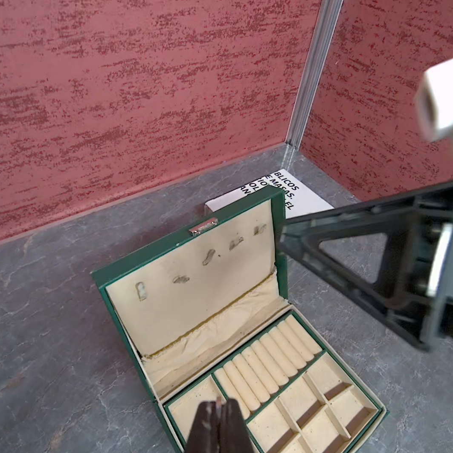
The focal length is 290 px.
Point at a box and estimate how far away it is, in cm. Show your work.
Position in the image: (217, 337)
Opposite edges: (155, 409), (317, 332)
Size in pixels = √((317 - 155)² + (409 - 332)²) = 179 px
Physical size ≈ 23.3 cm
Distance = focal length · physical size / size in pixels = 290 · 23.3 / 179 = 37.7 cm
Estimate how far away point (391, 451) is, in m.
0.376
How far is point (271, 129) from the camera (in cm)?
80.9
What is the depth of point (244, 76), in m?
0.640
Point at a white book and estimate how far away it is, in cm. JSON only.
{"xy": [302, 202], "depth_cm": 59.8}
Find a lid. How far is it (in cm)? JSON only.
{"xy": [166, 287], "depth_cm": 31.7}
